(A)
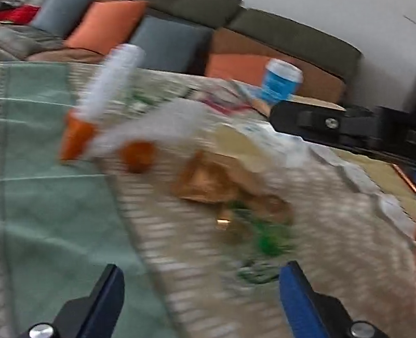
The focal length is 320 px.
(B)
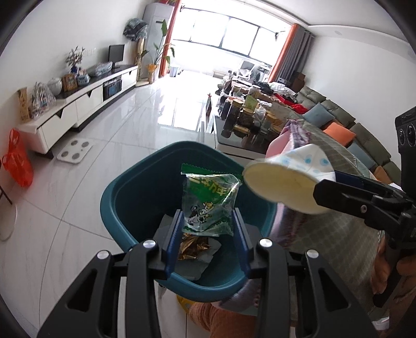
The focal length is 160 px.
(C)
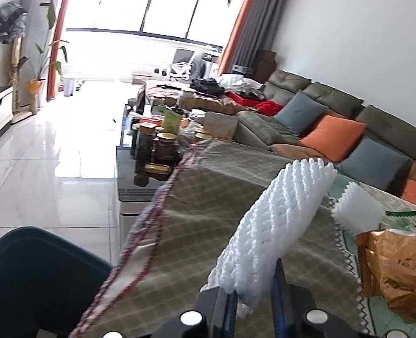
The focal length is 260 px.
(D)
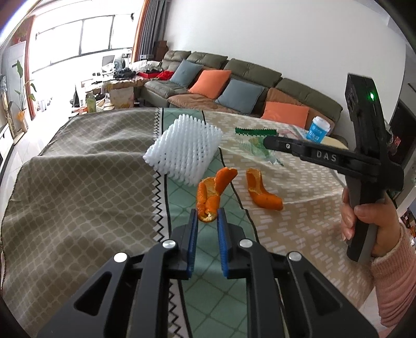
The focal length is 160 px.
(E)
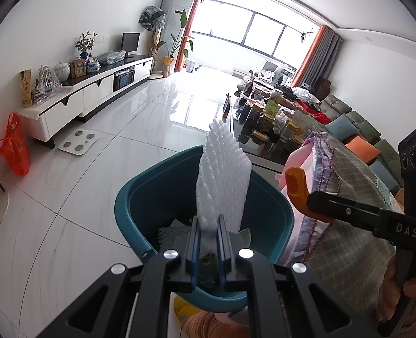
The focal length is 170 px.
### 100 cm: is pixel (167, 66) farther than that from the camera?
Yes

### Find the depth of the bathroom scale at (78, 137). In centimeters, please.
Estimated at 109.6 cm.

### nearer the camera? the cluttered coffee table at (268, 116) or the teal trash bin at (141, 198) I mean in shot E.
That would be the teal trash bin.

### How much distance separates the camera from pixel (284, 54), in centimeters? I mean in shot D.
It's roughly 122.6 cm from the lens.

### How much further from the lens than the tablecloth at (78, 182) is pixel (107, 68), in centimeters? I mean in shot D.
That's about 238.3 cm.

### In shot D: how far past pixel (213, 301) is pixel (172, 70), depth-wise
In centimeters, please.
The gap is 196.9 cm.

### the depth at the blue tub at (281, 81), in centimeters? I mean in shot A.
Maybe 50.0 cm.

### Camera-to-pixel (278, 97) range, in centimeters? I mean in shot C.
Around 271.6 cm.

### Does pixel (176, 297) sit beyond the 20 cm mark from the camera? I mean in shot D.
No

